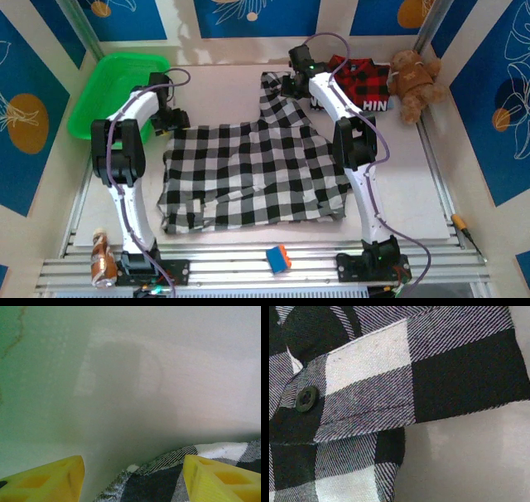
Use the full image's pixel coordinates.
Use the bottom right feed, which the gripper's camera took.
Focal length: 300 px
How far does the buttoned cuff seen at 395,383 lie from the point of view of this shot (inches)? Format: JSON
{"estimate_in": 4.8}

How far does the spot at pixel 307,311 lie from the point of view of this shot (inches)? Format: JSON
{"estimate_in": 5.7}

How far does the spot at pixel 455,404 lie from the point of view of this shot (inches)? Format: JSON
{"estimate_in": 4.5}

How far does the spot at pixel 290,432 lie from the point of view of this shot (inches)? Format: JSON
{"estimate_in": 5.4}

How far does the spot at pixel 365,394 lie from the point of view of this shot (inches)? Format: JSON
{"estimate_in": 5.0}

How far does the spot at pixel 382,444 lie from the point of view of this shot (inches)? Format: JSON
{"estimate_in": 4.9}

